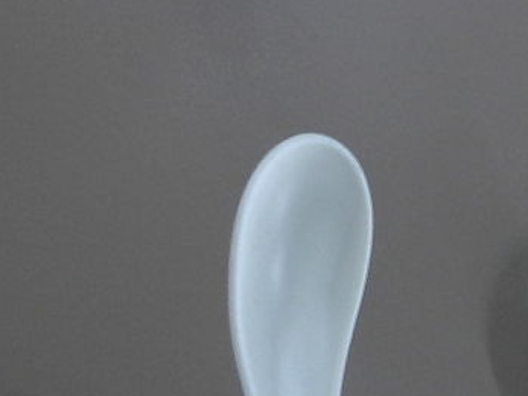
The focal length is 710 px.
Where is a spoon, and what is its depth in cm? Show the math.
Position in the image: (303, 224)
Opposite edges: (231, 321), (350, 335)
Apparent size = √((350 - 231)² + (335 - 321)²) = 120 px
Physical size ≈ 2.9 cm
Distance from the camera = focal length × physical size / apparent size = 710 × 2.9 / 120 = 17.2 cm
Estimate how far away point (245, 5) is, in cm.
38.2
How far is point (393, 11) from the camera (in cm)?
41.7
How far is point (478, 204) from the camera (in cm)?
39.7
